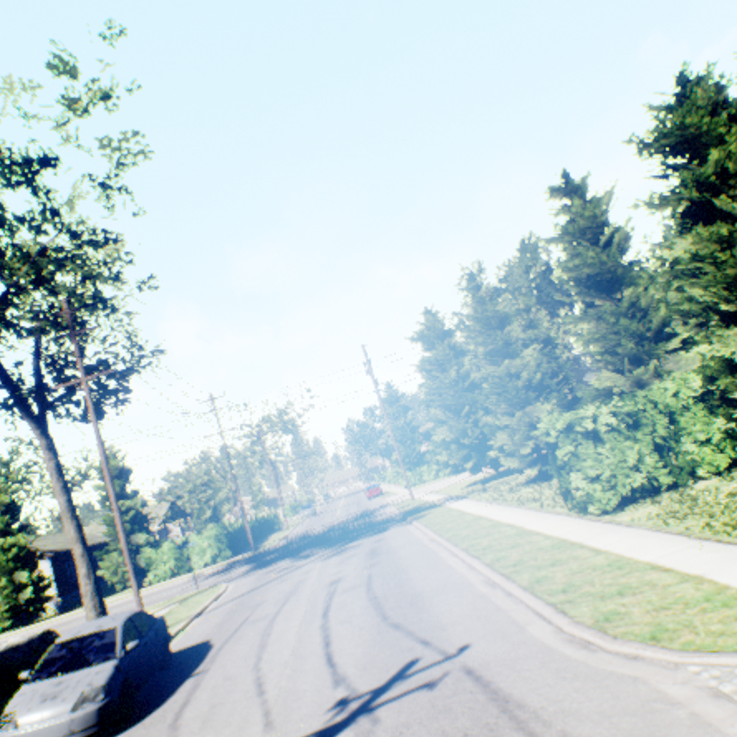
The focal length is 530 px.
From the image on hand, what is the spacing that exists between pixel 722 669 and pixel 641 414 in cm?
990

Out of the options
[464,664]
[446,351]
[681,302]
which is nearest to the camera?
[464,664]

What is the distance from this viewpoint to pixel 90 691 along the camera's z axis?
29.0 ft

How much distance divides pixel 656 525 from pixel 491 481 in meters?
23.6

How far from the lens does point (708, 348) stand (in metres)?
13.5

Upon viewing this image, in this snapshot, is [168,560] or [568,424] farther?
[168,560]

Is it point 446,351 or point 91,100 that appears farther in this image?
point 446,351

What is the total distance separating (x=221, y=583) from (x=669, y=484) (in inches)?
796

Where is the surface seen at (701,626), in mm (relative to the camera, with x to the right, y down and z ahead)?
(3806, 2973, 5944)

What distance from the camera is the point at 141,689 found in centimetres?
1043

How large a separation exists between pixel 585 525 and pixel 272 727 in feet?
28.9

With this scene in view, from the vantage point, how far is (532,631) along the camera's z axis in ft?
25.0

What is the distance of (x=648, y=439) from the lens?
553 inches

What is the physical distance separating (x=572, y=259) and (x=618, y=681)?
18868 millimetres

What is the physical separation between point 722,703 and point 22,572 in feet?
145

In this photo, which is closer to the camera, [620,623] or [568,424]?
[620,623]

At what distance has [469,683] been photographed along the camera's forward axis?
6588 millimetres

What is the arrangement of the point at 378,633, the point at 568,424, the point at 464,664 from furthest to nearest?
1. the point at 568,424
2. the point at 378,633
3. the point at 464,664

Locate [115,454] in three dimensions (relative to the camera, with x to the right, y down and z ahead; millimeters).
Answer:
(-19348, 6732, 40074)

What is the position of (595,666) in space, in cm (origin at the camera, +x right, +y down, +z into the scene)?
(261, 345, 596)

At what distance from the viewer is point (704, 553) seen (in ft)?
27.1

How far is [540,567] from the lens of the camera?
10.4m

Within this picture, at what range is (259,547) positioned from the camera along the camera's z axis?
1578 inches
